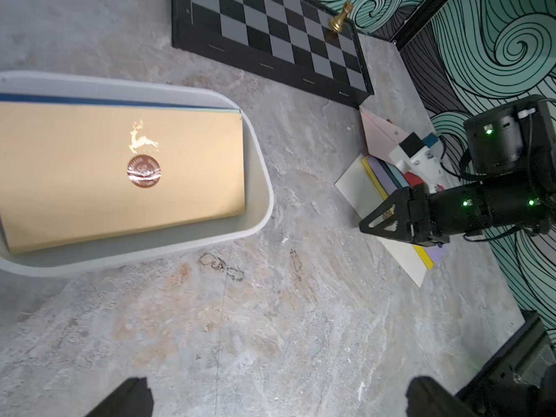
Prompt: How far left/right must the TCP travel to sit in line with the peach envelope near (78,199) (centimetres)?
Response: 17.9 left

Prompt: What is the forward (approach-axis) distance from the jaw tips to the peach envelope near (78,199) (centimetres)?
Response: 17.2

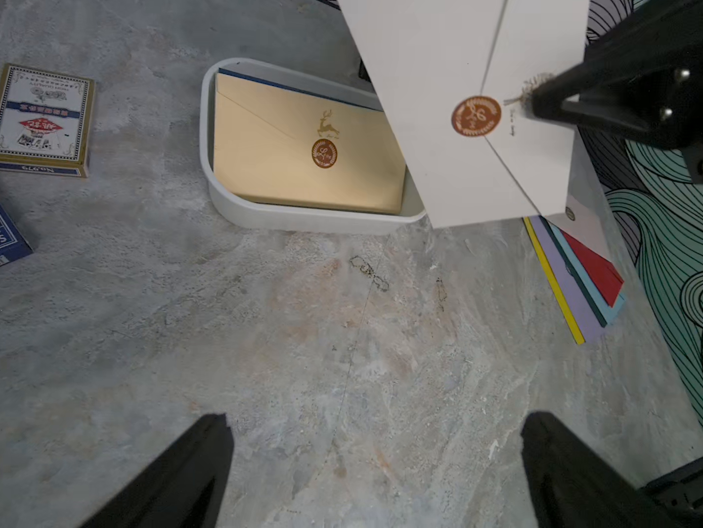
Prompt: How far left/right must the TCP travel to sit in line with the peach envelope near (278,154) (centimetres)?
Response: 10.0 left

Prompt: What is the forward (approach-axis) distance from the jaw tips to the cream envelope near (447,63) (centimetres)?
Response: 15.1

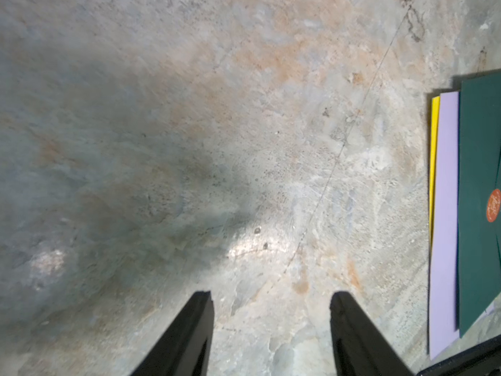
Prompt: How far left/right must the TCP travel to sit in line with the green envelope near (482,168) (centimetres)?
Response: 19.2 right

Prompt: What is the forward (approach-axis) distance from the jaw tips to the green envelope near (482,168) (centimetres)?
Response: 13.1

